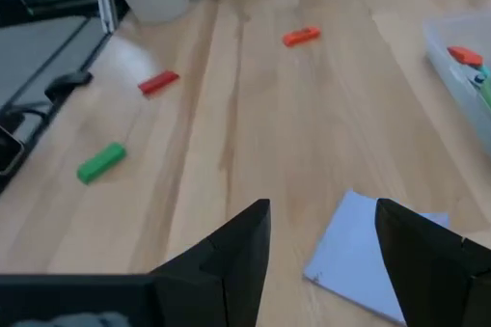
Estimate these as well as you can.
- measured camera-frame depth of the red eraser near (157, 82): 388 millimeters.
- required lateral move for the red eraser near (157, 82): Left.
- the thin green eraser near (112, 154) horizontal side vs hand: Left.
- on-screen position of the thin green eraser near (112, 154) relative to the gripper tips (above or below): Above.
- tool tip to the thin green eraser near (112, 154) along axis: 193 millimeters.
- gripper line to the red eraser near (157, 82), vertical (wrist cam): 7 millimeters up.
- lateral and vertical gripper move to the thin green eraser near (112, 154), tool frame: 190 millimeters left; 50 millimeters down.
